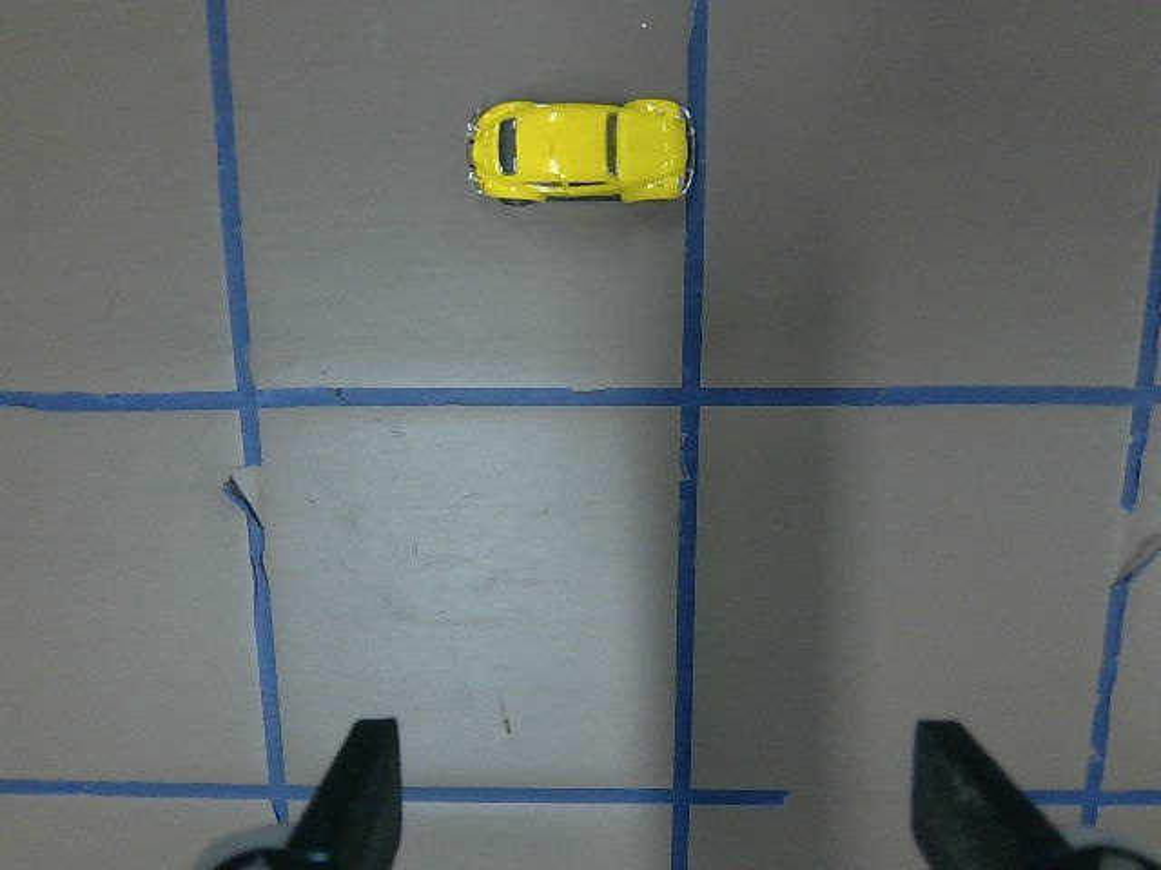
[request] Set the gripper width for the car: how wide is it?
[reply] 0.044 metres.
[request] What's the biggest dimension of the car?
[reply] 0.113 metres.
[request] The car is how far from the camera?
[reply] 0.406 metres.
